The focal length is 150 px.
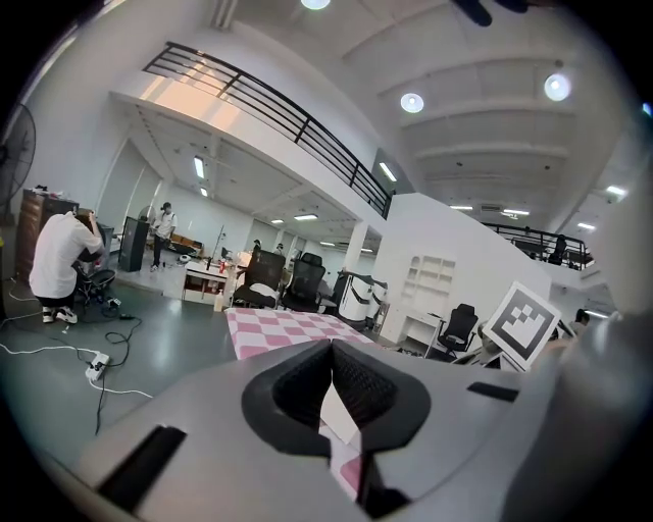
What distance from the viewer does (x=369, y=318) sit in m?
3.145

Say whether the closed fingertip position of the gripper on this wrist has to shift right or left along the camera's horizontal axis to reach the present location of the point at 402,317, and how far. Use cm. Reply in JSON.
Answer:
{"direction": "right", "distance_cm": 143.0}

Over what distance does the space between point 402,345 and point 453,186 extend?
248.92 inches

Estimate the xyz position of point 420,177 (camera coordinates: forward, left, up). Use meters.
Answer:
(5.063, -3.553, 3.336)

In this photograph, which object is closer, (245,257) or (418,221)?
(418,221)

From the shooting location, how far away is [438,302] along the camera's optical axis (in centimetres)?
272.5

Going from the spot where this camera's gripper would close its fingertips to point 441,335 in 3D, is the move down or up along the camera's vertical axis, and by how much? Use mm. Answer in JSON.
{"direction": "down", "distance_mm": 1256}

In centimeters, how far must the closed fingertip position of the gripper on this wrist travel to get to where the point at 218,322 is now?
210.6

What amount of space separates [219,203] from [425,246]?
6.588 meters

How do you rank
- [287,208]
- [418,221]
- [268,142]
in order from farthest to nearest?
1. [287,208]
2. [418,221]
3. [268,142]

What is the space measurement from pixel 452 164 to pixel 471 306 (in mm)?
4995

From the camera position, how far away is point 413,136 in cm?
379.3

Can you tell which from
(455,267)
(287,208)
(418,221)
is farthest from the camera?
(287,208)

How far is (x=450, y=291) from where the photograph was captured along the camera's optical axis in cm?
261.5

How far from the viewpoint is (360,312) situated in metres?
2.785

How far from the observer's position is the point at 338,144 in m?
2.757

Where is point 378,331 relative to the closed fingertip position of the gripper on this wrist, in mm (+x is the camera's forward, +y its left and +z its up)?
(2910, -1012, -1386)

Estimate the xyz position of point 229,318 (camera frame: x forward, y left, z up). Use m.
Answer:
(0.476, 0.355, -0.196)

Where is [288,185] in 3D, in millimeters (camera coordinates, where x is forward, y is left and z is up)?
(3128, 902, 1726)

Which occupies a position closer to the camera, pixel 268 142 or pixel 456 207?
pixel 268 142

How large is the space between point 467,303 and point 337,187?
11.179 ft

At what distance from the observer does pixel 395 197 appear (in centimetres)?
399.8

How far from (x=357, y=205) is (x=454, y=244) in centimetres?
226.9

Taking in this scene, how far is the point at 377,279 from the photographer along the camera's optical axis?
3773mm

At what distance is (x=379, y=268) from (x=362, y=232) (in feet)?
3.318

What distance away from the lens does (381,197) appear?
4.049m

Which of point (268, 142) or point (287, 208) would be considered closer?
point (268, 142)
